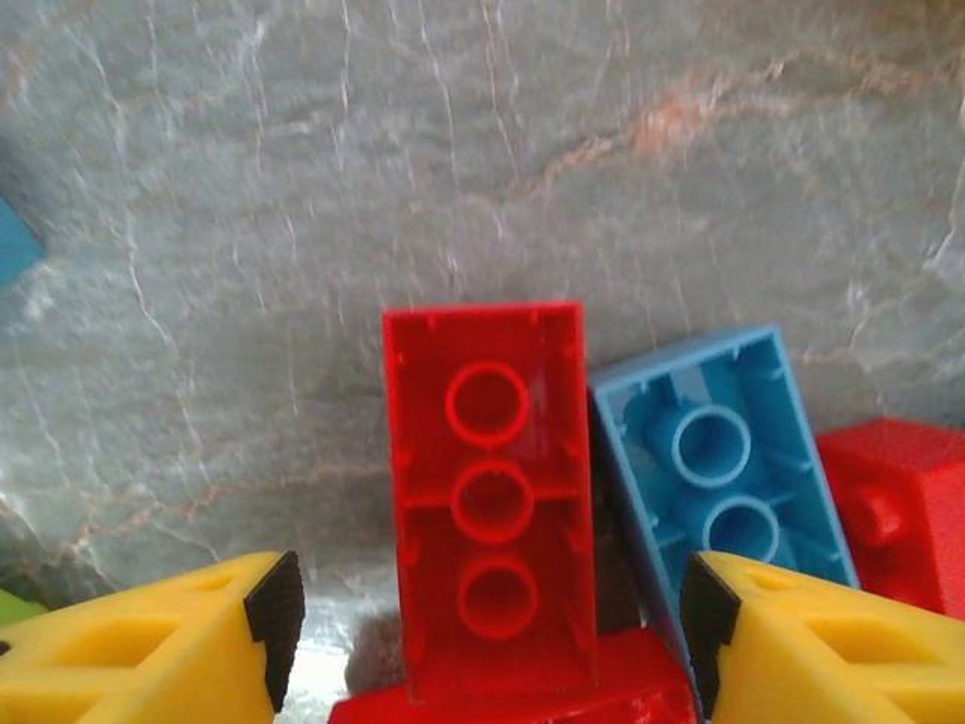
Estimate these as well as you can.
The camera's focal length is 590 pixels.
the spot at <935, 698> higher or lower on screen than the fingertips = lower
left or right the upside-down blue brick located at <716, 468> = right
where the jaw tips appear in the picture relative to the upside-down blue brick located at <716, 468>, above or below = below
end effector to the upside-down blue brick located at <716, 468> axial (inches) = 0.4
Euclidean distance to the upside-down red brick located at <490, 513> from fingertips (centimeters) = 1.0
